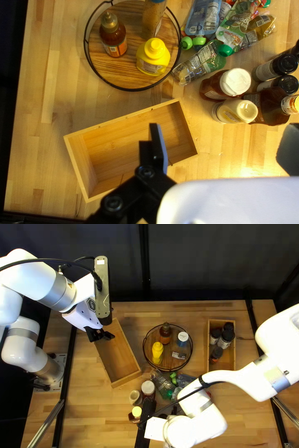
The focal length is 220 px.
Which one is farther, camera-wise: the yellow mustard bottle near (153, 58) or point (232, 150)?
Point (232, 150)
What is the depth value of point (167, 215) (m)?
0.071 metres
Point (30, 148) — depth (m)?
0.554 metres
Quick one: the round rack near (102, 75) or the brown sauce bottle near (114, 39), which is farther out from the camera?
The round rack
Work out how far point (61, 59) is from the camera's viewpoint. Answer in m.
0.567 metres
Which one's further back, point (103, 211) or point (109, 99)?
Point (109, 99)
